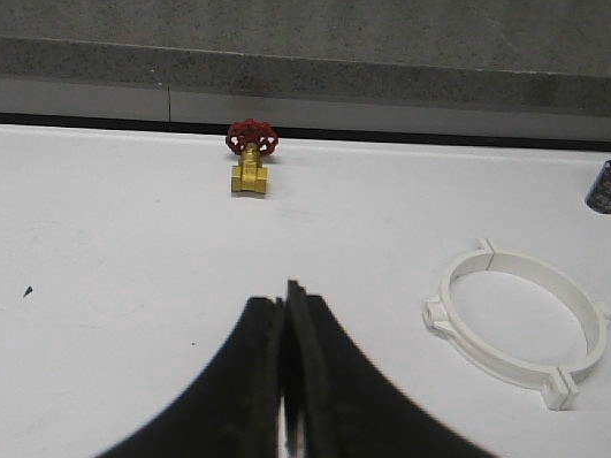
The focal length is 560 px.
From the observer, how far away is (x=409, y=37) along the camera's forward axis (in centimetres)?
62.2

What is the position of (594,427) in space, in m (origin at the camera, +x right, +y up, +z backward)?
(0.193, -0.132, -0.395)

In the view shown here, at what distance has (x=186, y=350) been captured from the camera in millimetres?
397

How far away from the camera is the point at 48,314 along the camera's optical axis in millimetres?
405

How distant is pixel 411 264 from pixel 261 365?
0.416m

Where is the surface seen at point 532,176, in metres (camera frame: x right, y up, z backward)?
(0.243, 0.057, -0.617)

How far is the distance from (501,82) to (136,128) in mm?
387

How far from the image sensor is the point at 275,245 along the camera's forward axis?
490 mm

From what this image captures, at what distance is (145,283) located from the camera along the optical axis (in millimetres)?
438

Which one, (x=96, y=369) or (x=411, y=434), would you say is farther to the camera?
(x=96, y=369)

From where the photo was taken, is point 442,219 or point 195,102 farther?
point 195,102

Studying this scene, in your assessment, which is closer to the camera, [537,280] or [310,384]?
[310,384]

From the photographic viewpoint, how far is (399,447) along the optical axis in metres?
0.067

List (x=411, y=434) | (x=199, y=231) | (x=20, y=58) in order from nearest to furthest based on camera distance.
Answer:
(x=411, y=434), (x=199, y=231), (x=20, y=58)

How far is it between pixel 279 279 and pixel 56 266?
17.5 cm

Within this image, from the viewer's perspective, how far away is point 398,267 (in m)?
0.488

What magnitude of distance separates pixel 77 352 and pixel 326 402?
1.152 ft

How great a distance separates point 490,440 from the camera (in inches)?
14.90

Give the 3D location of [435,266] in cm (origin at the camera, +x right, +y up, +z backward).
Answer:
(11.2, -3.2, -49.6)

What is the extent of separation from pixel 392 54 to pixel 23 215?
38.8 cm

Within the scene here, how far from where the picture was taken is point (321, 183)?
56.5 cm

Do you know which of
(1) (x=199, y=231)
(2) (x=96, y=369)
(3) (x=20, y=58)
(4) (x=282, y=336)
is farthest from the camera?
(3) (x=20, y=58)

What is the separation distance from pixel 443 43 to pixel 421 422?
2.000 ft
